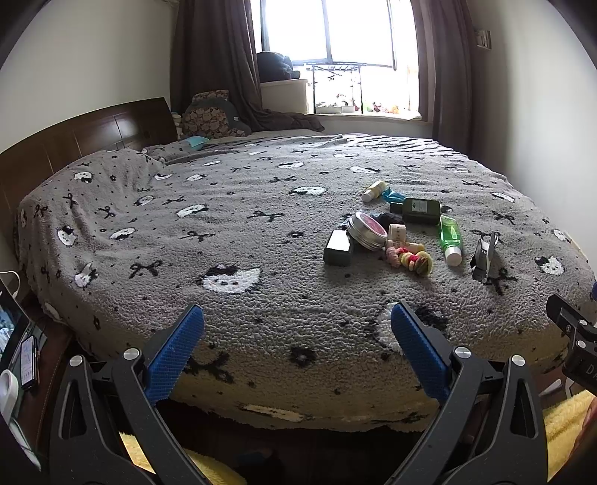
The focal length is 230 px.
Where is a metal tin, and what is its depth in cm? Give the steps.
Position in the image: (363, 228)
Edges: (350, 217), (384, 246)
Size in pixels = √((384 - 350)² + (246 - 217)²) = 45 px
Real size ≈ 7.0 cm
Distance from the camera = focal length × real size / size in pixels = 230 × 7.0 / 45 = 35.8 cm
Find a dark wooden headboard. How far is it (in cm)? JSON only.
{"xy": [135, 125], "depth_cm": 112.5}
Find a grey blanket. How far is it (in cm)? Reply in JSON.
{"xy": [127, 238], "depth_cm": 46.1}
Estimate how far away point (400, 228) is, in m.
0.353
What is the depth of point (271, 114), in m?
1.619
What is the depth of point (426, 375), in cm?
6.8
